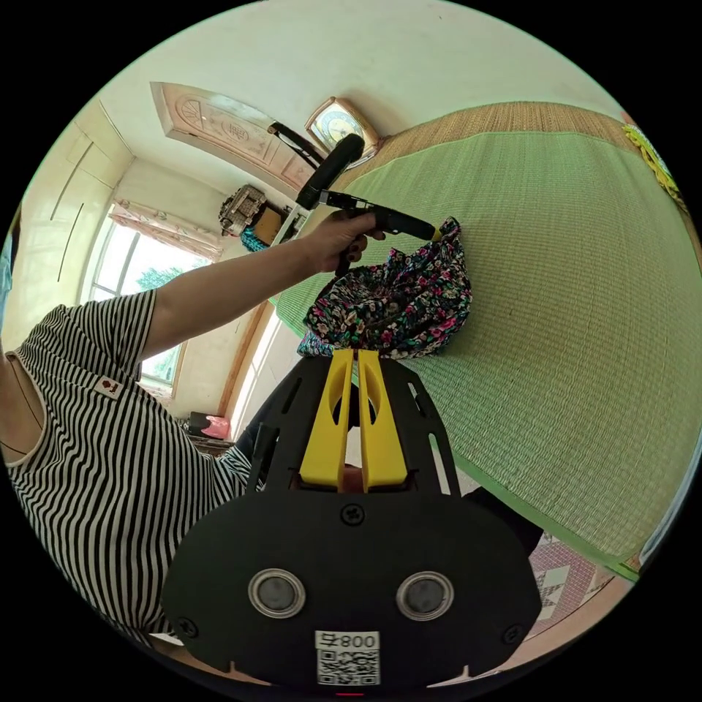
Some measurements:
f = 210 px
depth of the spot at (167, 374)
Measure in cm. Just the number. 243.1
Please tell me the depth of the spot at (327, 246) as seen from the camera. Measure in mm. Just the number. 251
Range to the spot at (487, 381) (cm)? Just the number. 19.5
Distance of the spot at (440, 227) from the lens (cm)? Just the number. 28.0
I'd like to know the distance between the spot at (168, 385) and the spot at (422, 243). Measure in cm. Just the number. 378.1
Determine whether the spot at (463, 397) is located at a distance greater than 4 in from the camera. yes
